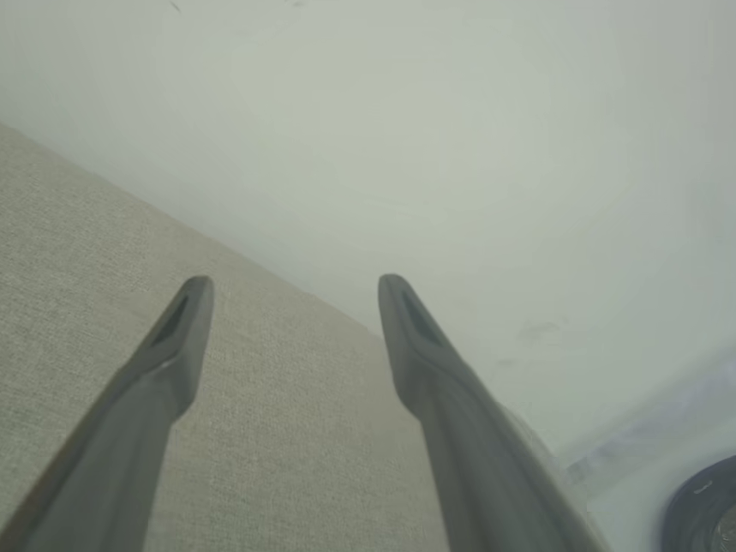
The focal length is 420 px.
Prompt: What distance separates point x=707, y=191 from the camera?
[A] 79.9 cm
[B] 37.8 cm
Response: [A] 79.9 cm

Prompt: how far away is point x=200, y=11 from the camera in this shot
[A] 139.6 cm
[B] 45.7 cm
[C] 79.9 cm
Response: [B] 45.7 cm

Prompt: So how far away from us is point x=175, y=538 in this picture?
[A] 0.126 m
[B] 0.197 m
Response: [B] 0.197 m

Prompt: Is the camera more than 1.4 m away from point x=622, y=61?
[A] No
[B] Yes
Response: [A] No

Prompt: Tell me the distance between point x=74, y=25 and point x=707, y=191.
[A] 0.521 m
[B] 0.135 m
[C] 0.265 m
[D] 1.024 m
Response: [D] 1.024 m

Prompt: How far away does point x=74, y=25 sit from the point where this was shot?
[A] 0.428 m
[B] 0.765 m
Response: [A] 0.428 m

